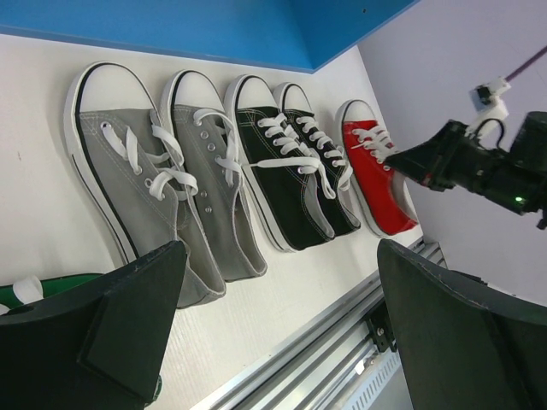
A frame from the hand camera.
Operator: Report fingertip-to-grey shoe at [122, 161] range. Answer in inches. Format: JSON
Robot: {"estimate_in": 8.3}
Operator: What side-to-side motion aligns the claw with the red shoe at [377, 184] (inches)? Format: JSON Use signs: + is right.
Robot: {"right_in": 6.4}
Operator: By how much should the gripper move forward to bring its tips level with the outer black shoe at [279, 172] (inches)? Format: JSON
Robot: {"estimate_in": 9.0}
